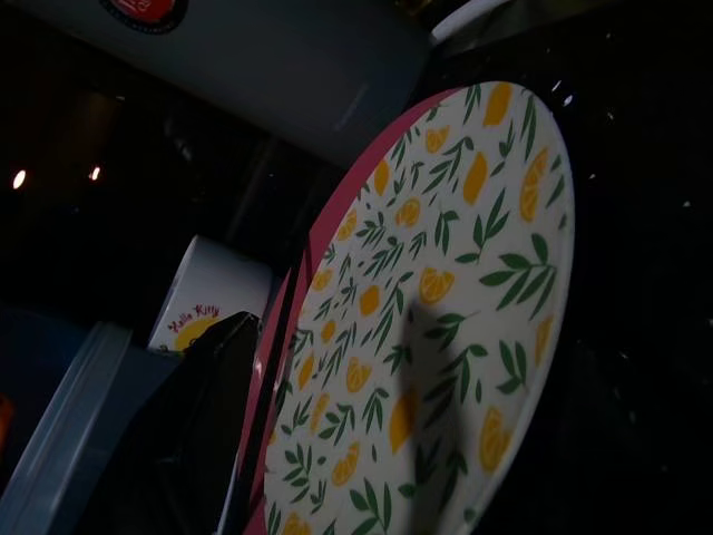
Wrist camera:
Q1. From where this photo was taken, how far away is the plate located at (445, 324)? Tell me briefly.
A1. I'd say 13.9 cm.

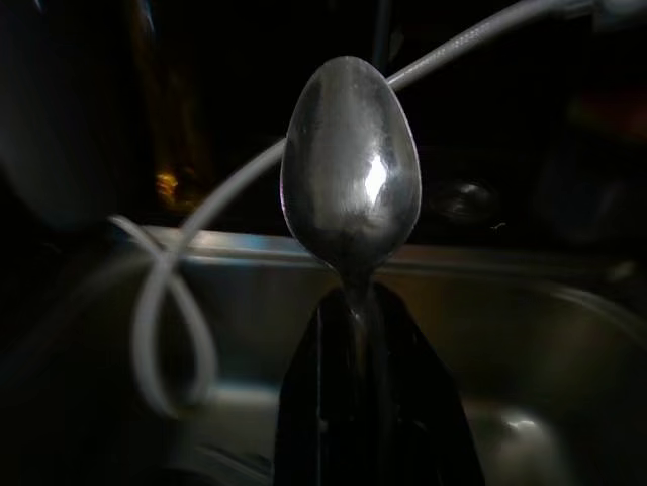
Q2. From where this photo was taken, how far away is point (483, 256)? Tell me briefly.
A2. I'd say 35.8 cm.

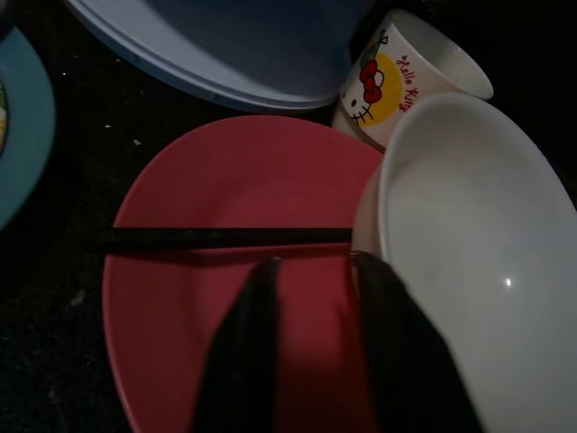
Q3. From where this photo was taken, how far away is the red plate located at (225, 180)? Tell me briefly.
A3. I'd say 17.7 cm.

